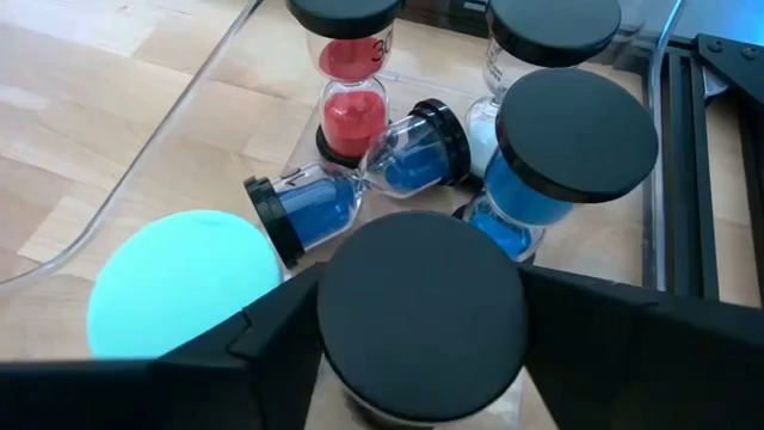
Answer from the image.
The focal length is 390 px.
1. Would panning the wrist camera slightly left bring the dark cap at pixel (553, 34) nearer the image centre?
no
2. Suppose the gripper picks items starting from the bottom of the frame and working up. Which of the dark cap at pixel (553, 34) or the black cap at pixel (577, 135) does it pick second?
the dark cap
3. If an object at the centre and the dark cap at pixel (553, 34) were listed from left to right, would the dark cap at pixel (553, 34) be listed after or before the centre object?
after
